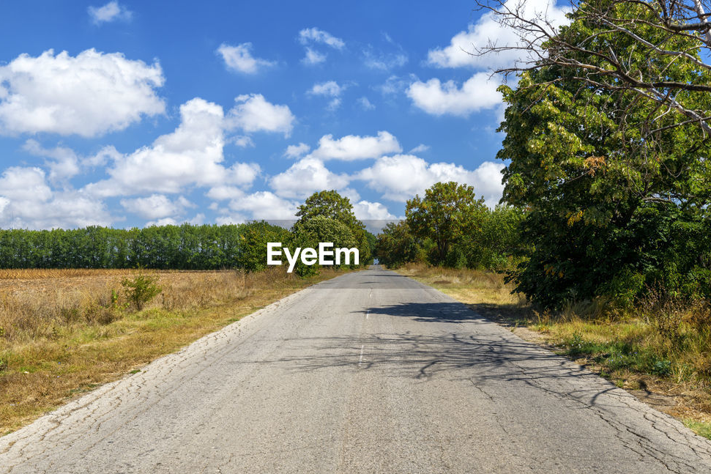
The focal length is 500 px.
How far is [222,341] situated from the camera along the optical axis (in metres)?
11.7

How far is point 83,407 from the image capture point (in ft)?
21.5

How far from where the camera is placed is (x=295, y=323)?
14.5 metres

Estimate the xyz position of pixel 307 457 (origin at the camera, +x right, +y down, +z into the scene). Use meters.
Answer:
(-0.44, 2.04, 4.57)

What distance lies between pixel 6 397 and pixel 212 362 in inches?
121

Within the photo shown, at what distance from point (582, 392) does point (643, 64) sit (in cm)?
921

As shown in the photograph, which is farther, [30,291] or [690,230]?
[30,291]

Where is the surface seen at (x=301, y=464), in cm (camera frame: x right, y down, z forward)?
(-48, 203, 442)

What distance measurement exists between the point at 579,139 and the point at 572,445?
10163mm

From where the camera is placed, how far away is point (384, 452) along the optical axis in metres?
4.62

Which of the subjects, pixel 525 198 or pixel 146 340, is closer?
pixel 146 340

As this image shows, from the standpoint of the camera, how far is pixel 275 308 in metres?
19.2

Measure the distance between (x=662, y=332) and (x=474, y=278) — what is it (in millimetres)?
25895

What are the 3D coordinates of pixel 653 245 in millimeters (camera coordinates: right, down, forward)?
(8114, 226, 13092)

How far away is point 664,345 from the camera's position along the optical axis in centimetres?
837

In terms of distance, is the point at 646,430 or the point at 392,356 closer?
the point at 646,430

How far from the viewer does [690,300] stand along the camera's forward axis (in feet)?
35.3

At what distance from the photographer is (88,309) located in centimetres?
1455

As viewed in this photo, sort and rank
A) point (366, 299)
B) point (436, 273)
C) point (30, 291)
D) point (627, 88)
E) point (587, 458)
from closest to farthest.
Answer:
point (587, 458) → point (627, 88) → point (30, 291) → point (366, 299) → point (436, 273)

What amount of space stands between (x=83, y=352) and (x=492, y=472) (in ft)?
29.6

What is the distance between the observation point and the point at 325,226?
6437 centimetres

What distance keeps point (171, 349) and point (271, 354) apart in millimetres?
2444

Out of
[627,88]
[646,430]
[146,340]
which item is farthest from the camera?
[146,340]
